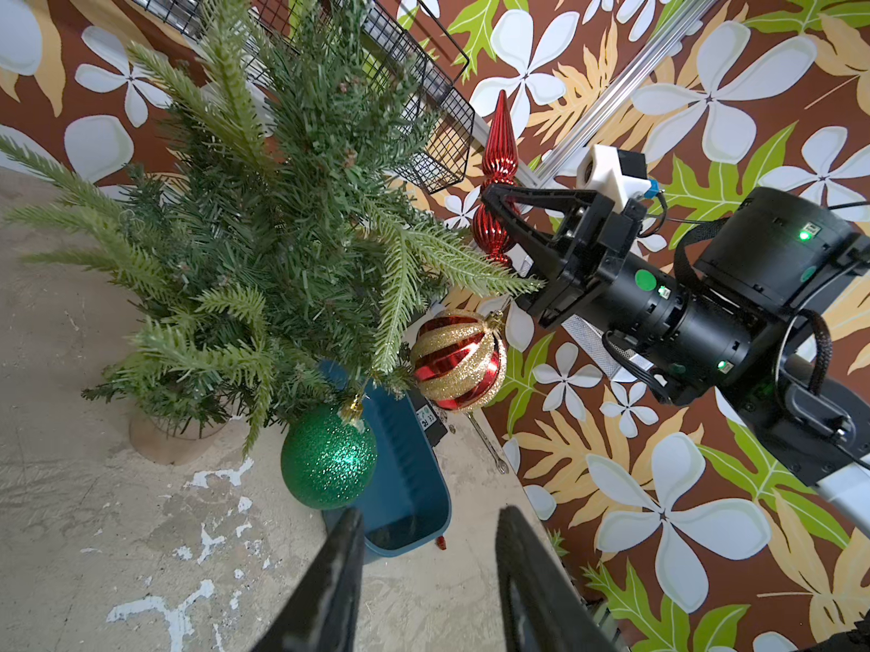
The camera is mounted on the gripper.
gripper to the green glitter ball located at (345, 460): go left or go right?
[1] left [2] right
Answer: [1] left
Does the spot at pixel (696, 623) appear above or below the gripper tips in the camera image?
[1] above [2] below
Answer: [2] below
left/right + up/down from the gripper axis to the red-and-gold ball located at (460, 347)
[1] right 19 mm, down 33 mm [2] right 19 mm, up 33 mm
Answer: [1] right 19 mm, down 33 mm
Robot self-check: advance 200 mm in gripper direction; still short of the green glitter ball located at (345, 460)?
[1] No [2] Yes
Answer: [1] No
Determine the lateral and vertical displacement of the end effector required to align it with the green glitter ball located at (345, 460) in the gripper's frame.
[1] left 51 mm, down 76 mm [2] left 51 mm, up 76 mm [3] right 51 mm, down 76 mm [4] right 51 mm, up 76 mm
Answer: [1] left 51 mm, down 76 mm
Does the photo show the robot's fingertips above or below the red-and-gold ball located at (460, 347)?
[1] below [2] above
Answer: [1] below
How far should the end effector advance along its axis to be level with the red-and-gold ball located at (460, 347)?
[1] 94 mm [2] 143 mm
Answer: [2] 143 mm
